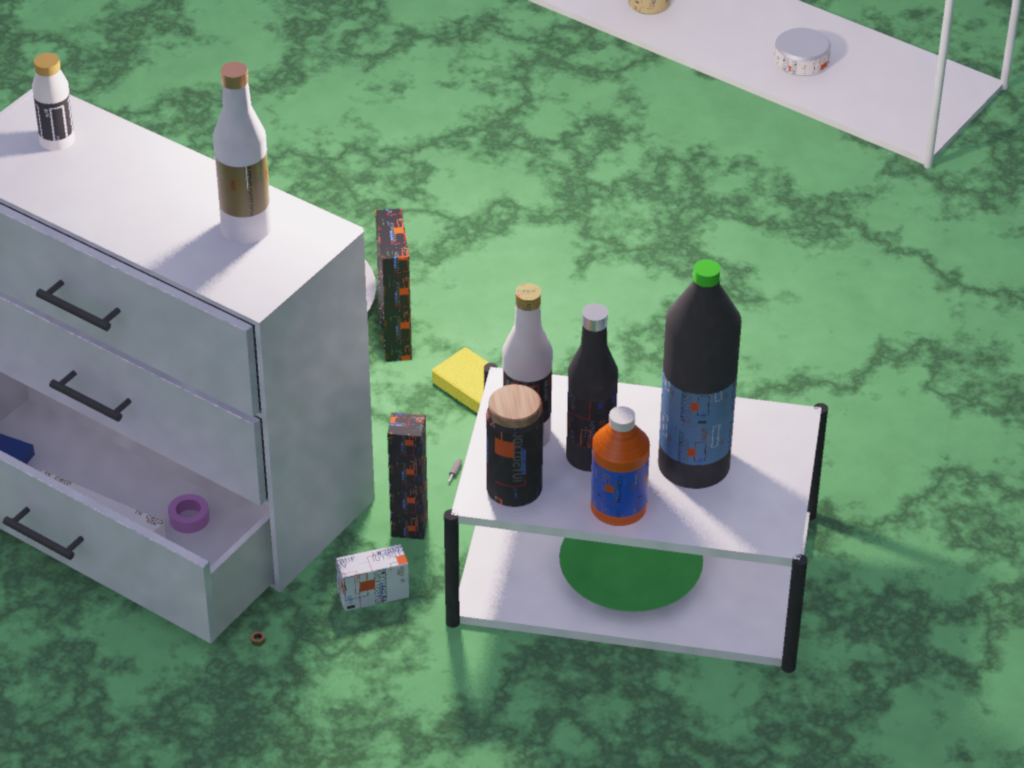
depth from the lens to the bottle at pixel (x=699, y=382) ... 3.25 meters
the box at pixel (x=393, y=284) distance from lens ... 3.71 meters
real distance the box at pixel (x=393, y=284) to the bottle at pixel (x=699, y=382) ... 0.61 meters
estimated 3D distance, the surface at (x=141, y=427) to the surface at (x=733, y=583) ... 0.76 meters
